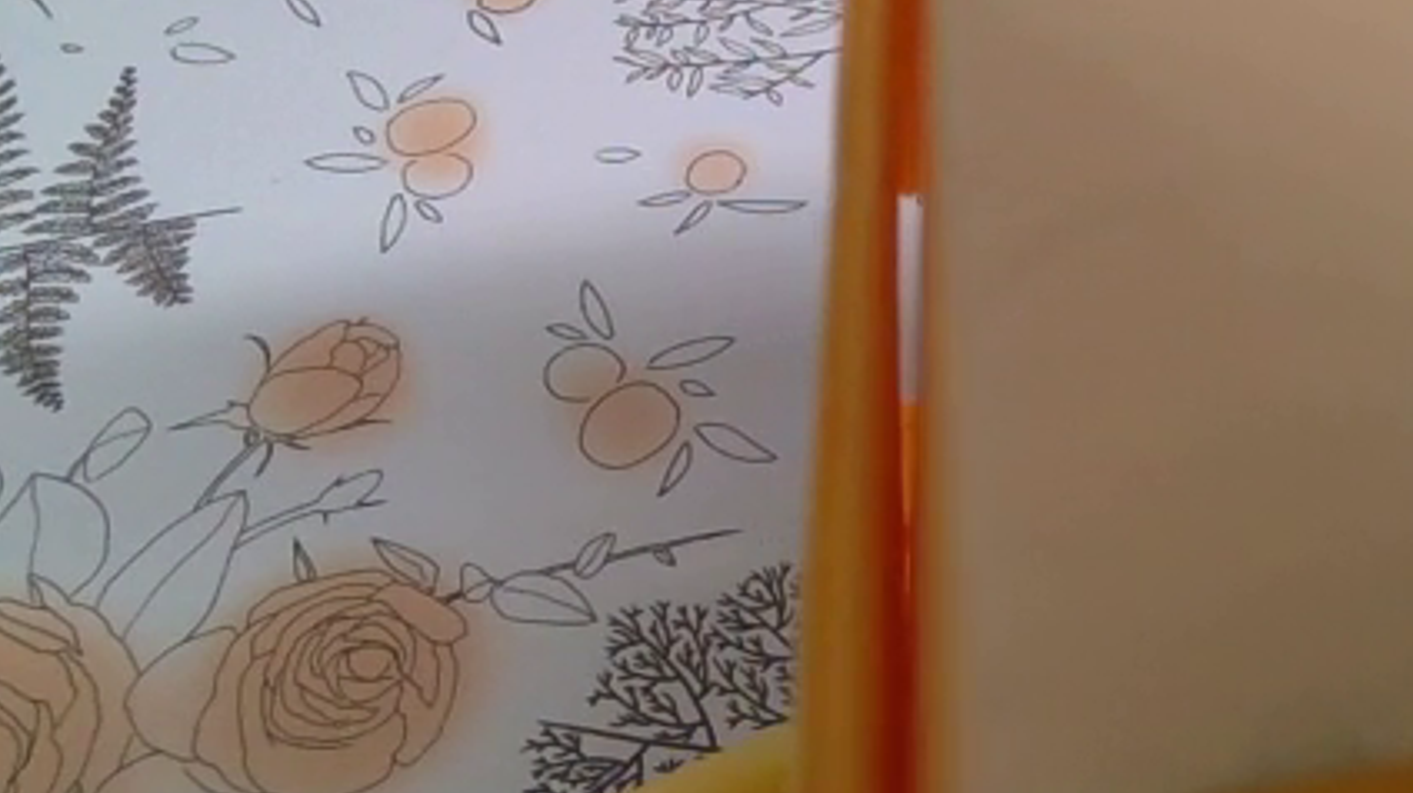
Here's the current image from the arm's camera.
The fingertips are 4 centimeters off the bed.
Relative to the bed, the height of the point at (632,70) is 0 centimeters.
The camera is 14 centimeters above the bed.
